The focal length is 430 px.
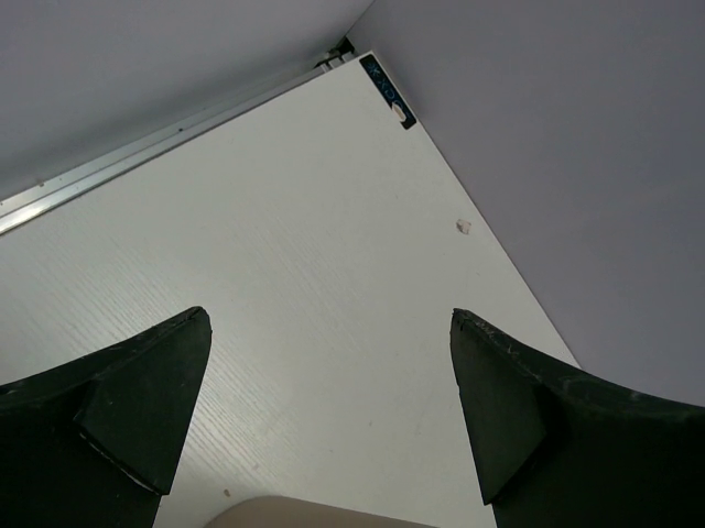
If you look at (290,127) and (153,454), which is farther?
(290,127)

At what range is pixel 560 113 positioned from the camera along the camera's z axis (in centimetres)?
50.0

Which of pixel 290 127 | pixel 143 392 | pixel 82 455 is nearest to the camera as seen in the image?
pixel 82 455

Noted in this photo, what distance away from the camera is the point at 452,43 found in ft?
1.717

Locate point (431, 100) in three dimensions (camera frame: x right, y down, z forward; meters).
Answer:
(0.117, -0.226, 0.581)

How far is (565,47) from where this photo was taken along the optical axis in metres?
0.459

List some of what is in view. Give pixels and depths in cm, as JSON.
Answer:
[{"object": "small blue tag", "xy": [388, 92], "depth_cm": 58.3}]

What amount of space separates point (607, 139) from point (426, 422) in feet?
1.248

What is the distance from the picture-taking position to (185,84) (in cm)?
39.1

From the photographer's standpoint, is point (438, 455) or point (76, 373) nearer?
point (76, 373)

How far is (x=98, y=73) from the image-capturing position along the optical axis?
0.287 meters

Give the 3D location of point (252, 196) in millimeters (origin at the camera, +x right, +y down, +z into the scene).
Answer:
(-90, -71, 424)

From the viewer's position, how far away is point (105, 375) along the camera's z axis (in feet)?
0.282

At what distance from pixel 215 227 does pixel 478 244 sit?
381 mm

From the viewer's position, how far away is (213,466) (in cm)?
34.1

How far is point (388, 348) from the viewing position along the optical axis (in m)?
0.473

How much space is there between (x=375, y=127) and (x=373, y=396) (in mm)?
331

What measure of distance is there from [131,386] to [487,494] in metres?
0.091
